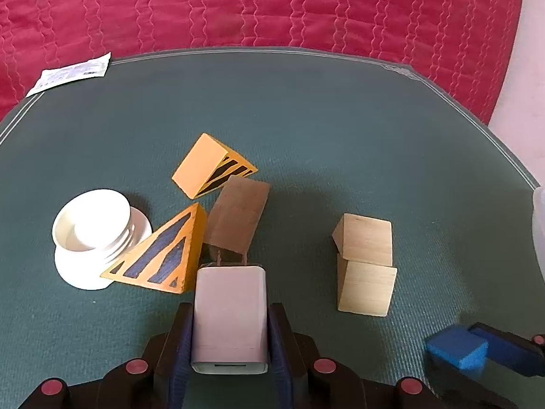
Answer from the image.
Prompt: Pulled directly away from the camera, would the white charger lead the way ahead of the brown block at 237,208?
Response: no

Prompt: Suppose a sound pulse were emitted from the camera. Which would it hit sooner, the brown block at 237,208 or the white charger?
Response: the white charger

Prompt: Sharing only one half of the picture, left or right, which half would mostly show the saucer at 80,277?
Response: left

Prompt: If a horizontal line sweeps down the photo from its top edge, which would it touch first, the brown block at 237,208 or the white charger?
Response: the brown block

